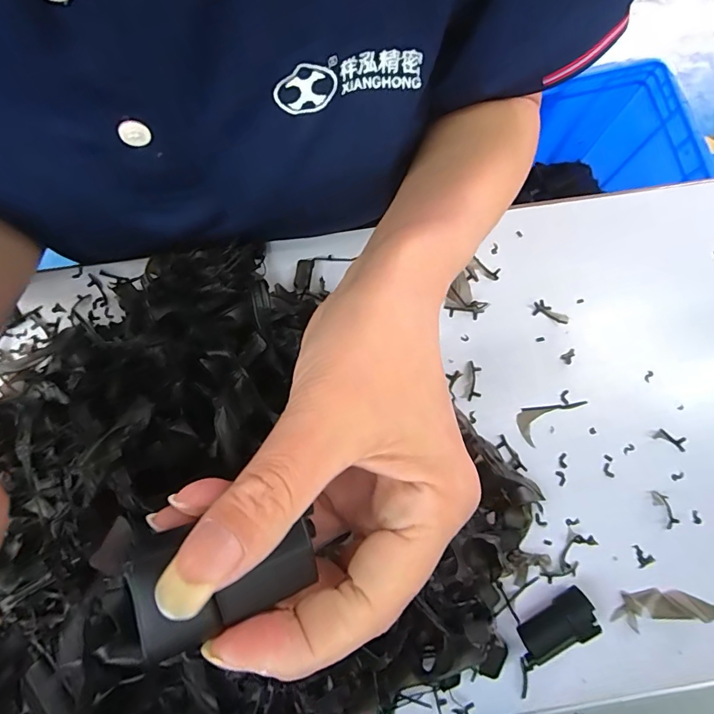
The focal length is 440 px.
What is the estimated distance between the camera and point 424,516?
11.9cm

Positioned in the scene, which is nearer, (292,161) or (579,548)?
(292,161)

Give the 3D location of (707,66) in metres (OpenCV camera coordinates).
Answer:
(0.958, -0.795, 1.193)

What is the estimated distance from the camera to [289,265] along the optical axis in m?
0.290

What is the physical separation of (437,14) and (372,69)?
0.032 meters

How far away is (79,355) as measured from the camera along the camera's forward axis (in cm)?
23.8

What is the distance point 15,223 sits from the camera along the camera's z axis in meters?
0.249

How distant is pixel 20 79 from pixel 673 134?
1.007m

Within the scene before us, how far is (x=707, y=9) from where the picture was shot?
1244 mm

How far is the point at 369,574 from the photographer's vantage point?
0.375ft

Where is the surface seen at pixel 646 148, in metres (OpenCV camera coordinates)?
(0.575, -0.414, 0.865)

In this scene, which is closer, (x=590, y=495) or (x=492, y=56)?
(x=492, y=56)

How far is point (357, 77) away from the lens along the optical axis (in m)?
0.192

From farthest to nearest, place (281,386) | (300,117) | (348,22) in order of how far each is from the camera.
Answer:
(281,386) → (300,117) → (348,22)

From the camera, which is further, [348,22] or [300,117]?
[300,117]

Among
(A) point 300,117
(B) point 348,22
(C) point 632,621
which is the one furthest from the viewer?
(C) point 632,621

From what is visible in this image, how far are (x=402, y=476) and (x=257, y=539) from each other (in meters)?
0.043

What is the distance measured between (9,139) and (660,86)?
3.369ft

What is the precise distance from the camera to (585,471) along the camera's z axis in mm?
267

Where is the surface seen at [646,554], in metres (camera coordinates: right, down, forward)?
(0.171, 0.117, 0.258)

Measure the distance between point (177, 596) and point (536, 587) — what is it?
0.232 metres

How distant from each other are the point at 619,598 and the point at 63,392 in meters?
0.327

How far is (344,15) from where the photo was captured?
0.165m
